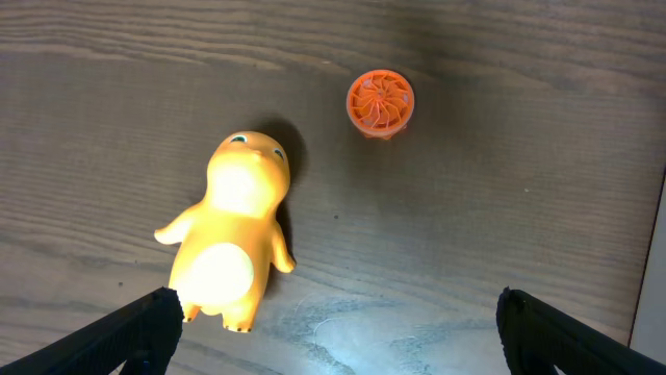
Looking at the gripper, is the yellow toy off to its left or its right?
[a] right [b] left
b
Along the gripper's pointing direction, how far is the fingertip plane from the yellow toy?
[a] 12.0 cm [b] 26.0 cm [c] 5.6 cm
a
